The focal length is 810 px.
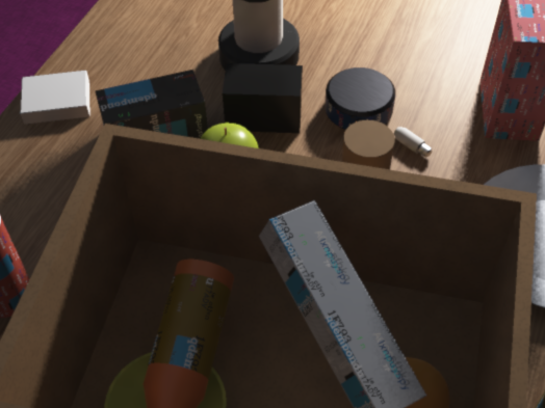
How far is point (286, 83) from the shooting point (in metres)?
0.95

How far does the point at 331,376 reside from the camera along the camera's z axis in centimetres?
78.5

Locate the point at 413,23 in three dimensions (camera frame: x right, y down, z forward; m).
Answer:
(0.192, -0.247, 1.117)

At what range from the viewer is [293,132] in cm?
99.0

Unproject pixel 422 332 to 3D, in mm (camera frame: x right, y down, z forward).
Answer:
(152, 130, 814)

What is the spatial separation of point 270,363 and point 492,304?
221 mm

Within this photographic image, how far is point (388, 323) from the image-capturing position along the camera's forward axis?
82.1 cm

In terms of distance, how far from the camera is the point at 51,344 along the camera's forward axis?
69.4 centimetres

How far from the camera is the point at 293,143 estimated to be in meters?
0.98

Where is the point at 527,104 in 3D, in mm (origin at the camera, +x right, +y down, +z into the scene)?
(292, -114, 934)

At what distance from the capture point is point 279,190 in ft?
2.52

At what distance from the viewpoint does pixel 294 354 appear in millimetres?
800

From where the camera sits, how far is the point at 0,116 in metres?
1.01
